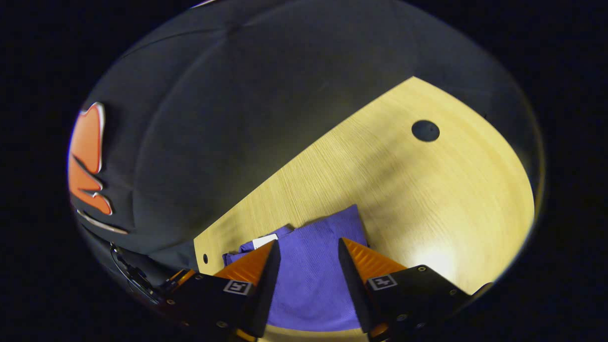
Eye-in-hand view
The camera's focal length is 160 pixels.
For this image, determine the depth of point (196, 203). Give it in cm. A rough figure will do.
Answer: Close to 34 centimeters.
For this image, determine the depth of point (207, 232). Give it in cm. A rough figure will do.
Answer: Close to 51 centimeters.
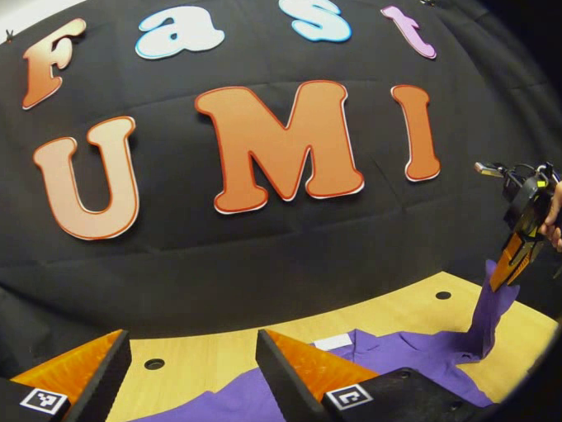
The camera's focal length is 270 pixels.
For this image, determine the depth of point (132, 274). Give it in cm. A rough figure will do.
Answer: Close to 61 centimeters.
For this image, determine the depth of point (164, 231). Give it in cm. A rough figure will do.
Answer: Close to 61 centimeters.
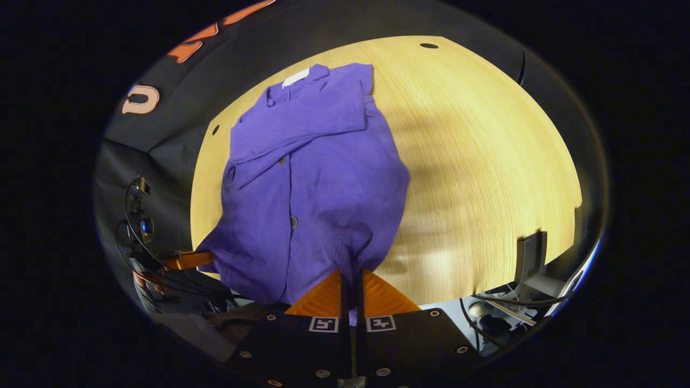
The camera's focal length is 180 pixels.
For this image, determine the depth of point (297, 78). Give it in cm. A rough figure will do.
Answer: Close to 34 centimeters.
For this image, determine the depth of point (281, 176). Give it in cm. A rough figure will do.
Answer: Close to 27 centimeters.
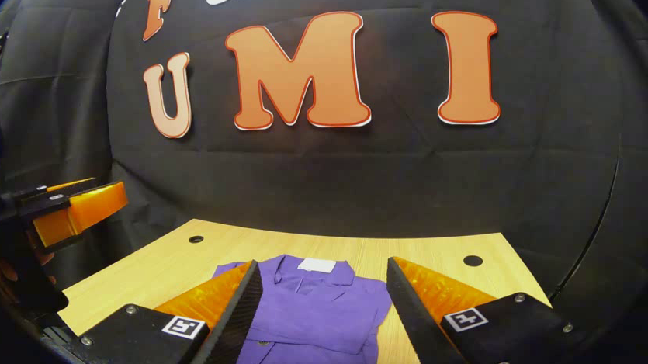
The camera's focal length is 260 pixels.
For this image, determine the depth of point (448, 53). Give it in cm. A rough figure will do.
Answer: Close to 41 centimeters.
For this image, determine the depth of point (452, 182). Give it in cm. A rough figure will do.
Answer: Close to 57 centimeters.
